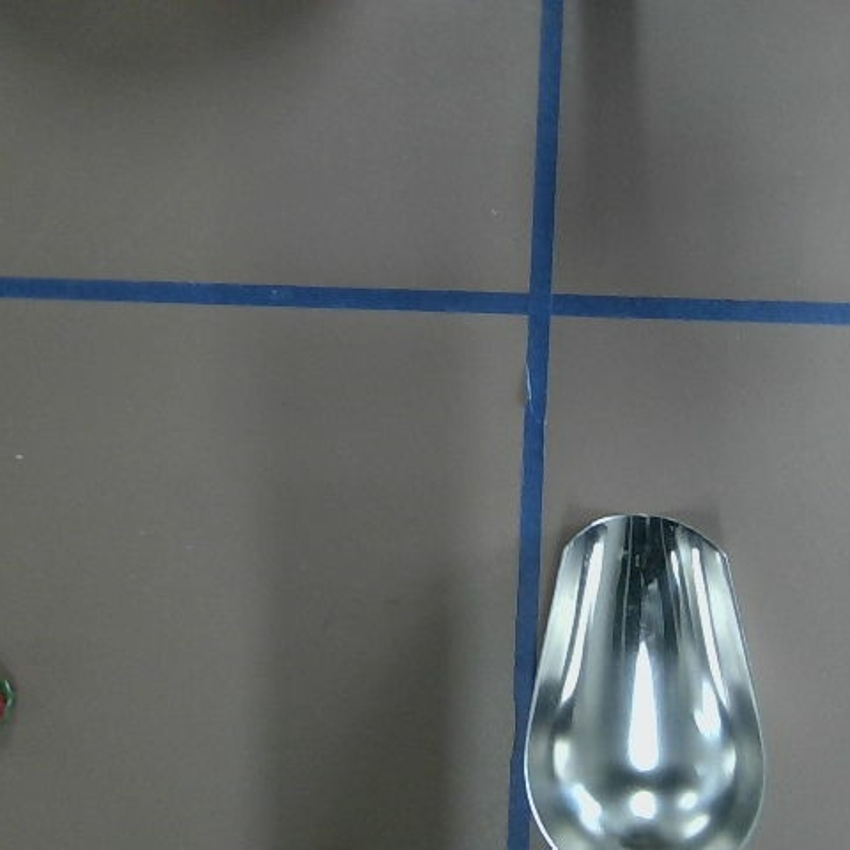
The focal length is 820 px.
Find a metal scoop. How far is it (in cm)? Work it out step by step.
Location: (645, 757)
Opposite edges: (537, 682), (751, 682)
Apparent size = 751 - 537 = 214 px
True size ≈ 9.2 cm
Depth = focal length × true size / apparent size = 820 × 9.2 / 214 = 35.3 cm
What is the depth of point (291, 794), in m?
0.376
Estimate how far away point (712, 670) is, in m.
0.350
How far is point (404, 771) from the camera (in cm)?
37.4
